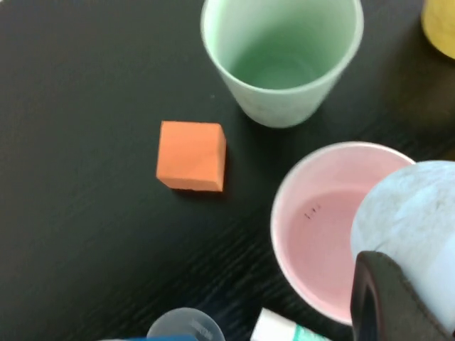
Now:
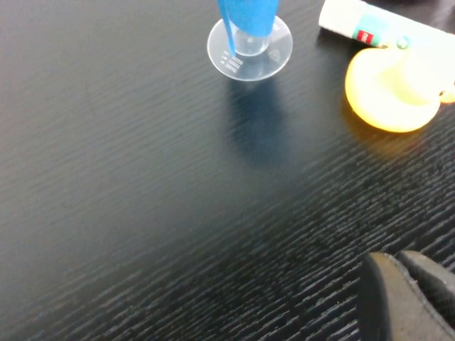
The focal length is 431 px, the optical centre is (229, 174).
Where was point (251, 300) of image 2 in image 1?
out of view
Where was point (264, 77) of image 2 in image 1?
out of view
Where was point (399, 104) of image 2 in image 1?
out of view
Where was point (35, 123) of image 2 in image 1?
out of view
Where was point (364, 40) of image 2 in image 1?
out of view
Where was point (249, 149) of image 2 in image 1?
out of view
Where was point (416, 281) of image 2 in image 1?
on the gripper
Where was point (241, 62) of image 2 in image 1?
out of view
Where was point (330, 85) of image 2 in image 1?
out of view
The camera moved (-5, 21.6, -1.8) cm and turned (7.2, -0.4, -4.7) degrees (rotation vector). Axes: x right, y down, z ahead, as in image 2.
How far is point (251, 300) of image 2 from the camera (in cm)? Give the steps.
Same point in image 1: out of view, so can't triangulate
Estimated depth: about 20.7 cm
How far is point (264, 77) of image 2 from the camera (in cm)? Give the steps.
Same point in image 1: out of view, so can't triangulate
Estimated depth: about 25.9 cm
